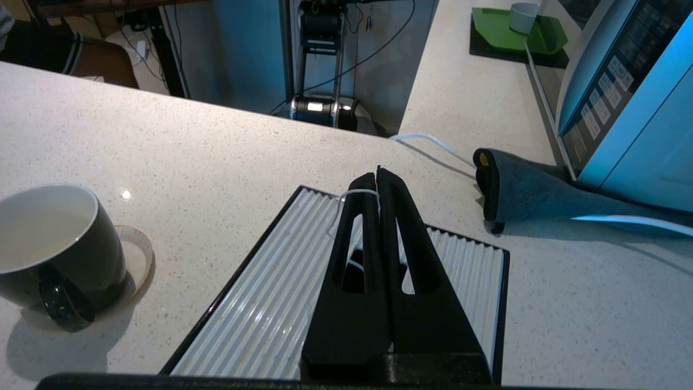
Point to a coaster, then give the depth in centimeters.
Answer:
[136,261], 35.0 centimeters

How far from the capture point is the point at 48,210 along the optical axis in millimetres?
282

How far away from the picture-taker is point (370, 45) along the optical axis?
1.466 meters

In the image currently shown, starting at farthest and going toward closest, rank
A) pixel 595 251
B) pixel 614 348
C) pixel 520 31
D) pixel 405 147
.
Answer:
pixel 520 31
pixel 405 147
pixel 595 251
pixel 614 348

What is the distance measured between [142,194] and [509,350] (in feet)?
1.413

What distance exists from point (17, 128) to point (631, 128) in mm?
794

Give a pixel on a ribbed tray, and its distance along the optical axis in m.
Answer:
(270, 303), 0.165 m

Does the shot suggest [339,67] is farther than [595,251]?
Yes

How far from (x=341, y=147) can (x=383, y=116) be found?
1223 mm

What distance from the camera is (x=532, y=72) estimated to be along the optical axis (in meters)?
0.717

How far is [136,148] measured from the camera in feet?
1.577

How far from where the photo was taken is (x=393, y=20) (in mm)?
1379

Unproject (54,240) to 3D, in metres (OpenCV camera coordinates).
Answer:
(-0.240, 0.034, 0.280)

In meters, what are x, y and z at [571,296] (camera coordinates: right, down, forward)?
(0.220, 0.098, 0.347)

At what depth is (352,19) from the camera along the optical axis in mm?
1330

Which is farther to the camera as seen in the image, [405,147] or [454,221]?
[405,147]

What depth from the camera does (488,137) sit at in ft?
1.784

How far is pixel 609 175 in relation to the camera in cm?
40.6

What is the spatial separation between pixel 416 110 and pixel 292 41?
1204mm
